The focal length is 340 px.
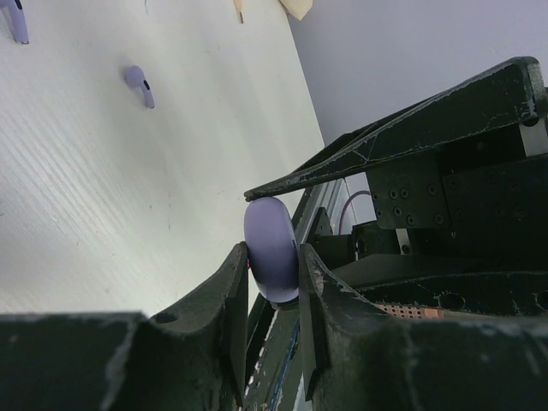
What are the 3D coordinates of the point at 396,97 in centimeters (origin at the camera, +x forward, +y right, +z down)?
(65.6, 23.2, -21.3)

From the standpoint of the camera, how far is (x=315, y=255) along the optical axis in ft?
0.396

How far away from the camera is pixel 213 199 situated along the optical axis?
0.333 meters

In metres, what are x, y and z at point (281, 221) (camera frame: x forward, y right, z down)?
(0.142, 0.001, 0.007)

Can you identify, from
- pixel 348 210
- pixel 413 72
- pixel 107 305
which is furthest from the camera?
pixel 348 210

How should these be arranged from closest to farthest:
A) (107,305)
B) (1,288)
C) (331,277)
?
(331,277)
(1,288)
(107,305)

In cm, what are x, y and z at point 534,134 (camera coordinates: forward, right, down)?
(12.5, 9.7, -2.6)

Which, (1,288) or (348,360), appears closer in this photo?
(348,360)

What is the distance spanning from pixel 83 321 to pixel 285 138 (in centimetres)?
50.2

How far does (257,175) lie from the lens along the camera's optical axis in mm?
423

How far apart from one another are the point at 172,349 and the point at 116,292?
21.8cm

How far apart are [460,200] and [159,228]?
0.211m

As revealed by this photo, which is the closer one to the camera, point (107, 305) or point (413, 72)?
point (107, 305)

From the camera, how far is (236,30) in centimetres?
41.4

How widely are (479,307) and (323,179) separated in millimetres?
82

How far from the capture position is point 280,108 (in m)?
0.512

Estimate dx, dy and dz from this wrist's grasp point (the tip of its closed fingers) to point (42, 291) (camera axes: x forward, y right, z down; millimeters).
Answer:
(31, -127, 28)

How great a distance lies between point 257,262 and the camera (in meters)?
0.138

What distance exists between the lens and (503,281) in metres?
0.126

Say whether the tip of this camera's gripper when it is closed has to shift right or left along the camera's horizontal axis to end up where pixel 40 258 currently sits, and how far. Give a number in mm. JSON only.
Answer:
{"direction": "left", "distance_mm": 129}

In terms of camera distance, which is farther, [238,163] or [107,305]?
[238,163]

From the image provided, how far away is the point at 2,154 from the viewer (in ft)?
0.561

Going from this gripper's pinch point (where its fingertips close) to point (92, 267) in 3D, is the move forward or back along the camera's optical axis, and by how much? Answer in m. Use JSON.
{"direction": "forward", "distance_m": 0.060}

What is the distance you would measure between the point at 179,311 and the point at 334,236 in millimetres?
481

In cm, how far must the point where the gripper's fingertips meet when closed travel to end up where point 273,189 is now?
2.7

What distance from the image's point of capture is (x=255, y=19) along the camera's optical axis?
0.468 m

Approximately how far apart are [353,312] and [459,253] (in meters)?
0.108
